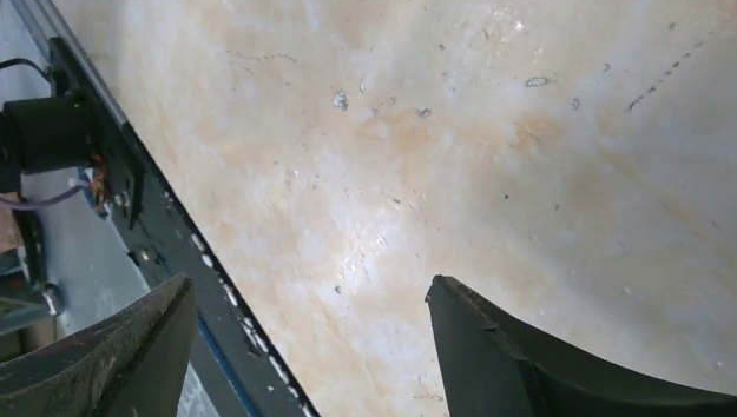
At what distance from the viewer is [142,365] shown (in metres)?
0.099

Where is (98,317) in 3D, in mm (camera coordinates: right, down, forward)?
(-337, 136, 608)

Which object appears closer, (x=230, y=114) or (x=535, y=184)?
(x=535, y=184)

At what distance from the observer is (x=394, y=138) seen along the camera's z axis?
19.4 centimetres

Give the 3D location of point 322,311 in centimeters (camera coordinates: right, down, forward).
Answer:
(-2.4, 5.3, 26.2)

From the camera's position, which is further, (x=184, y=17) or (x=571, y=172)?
(x=184, y=17)

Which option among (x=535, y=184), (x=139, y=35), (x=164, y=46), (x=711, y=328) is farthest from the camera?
(x=139, y=35)

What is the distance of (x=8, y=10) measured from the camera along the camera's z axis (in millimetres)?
581

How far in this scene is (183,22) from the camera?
287 mm

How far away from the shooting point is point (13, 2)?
55.4 centimetres

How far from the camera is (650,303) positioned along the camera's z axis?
0.144m

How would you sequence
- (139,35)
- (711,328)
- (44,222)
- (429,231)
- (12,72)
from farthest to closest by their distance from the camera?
(44,222) > (12,72) > (139,35) > (429,231) > (711,328)

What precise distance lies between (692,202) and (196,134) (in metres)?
0.264

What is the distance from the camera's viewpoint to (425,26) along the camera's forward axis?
0.172 meters

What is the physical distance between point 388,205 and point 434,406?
8.8 cm

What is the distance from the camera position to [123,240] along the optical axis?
1.518 ft

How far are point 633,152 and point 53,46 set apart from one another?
50.2 cm

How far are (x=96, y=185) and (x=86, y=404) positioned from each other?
428 millimetres

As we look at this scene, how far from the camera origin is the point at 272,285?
0.291 meters

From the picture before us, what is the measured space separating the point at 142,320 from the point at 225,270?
0.235 m

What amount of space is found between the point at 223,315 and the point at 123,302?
0.738 ft

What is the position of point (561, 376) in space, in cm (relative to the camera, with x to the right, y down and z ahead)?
(2.8, 2.5, 7.7)

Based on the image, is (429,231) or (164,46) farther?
(164,46)
